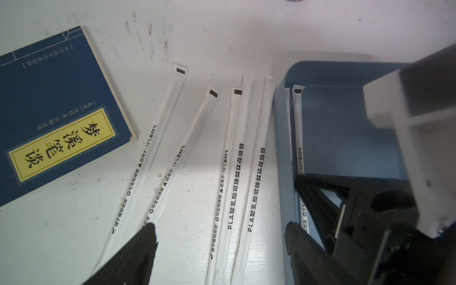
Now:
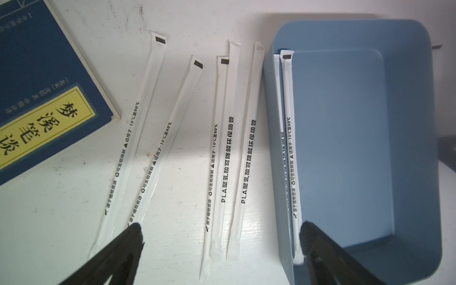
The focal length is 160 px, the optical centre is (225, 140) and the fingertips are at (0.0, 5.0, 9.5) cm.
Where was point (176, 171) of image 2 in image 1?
[185, 194]
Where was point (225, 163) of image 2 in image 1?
[234, 188]
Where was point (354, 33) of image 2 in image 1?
[361, 74]
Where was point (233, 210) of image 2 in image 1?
[239, 238]
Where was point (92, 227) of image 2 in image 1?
[98, 246]
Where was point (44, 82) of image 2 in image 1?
[74, 103]
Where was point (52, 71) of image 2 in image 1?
[82, 94]
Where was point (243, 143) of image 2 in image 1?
[252, 170]
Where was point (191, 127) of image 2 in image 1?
[202, 151]
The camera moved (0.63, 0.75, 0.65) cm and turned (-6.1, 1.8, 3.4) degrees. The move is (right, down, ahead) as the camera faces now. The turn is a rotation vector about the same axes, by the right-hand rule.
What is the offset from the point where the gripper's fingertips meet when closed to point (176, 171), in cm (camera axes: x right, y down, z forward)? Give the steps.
Same point in image 1: (185, 194)
Lens distortion: small
With the camera's turn undone = (185, 194) rotated by (6.1, -1.8, -3.4) degrees = (184, 178)
Disparity in x = 184 - 176 = 8 px, too small to triangulate
Depth by eye ≈ 17.5 cm
Right of the camera ≈ -5.4 cm
Down from the camera ≈ 3.2 cm
From the fingertips = (right, down, depth) - fingertips = (-5.4, 3.2, 17.5) - (0.0, 5.0, 9.5) = (-5.4, -1.8, 8.0) cm
If I closed now, would that point be between the fingertips? no
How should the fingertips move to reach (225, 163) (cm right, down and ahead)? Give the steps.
Same point in image 1: (234, 188)
Lens distortion: small
With the camera's turn undone = (234, 188) rotated by (6.1, -1.8, -3.4) degrees = (231, 169)
Disparity in x = 231 - 225 = 6 px, too small to triangulate
Depth by eye ≈ 18.3 cm
Right of the camera ≈ 0.0 cm
Down from the camera ≈ 2.4 cm
From the fingertips = (right, down, depth) - fingertips = (0.0, 2.4, 18.3) - (0.0, 5.0, 9.5) = (0.0, -2.6, 8.8) cm
If I closed now, would that point be between the fingertips? no
